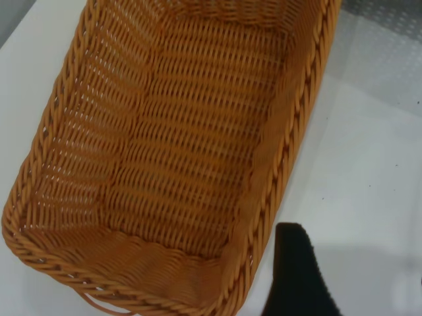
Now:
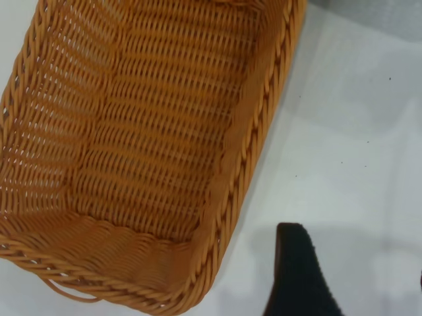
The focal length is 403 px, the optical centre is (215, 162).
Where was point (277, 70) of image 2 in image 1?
[308, 89]
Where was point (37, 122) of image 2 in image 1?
[74, 140]
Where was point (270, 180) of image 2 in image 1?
[299, 197]
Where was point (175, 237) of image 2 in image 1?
[205, 254]
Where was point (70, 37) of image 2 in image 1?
[106, 60]
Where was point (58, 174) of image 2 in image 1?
[92, 191]
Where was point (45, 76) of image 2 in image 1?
[82, 97]
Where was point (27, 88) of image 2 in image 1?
[65, 108]
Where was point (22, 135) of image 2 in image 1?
[60, 153]
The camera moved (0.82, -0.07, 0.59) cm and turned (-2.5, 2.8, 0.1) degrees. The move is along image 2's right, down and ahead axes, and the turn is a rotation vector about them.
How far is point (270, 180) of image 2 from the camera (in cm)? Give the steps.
In image 1: (299, 197)
Lens distortion: small
Without the rotation = (299, 197) rotated by (2.5, -2.8, -0.1) degrees = (278, 179)
Parallax in x = 278 - 270 = 8 px, too small to triangulate
Estimated depth ~ 34.6 cm
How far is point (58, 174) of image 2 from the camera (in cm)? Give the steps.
In image 1: (92, 191)
Lens distortion: small
Without the rotation = (92, 191) rotated by (2.5, -2.8, -0.1) degrees = (70, 174)
Parallax in x = 70 - 58 = 12 px
Pixels from centre = 70 - 215 = -145 px
Depth = (focal length * move right - pixels from centre * move ahead) / parallax = (403 * 0.82 - (-145) * 0.59) / 12 = (330.46 - (-85.55)) / 12 = 416.01 / 12 = 34.7 cm
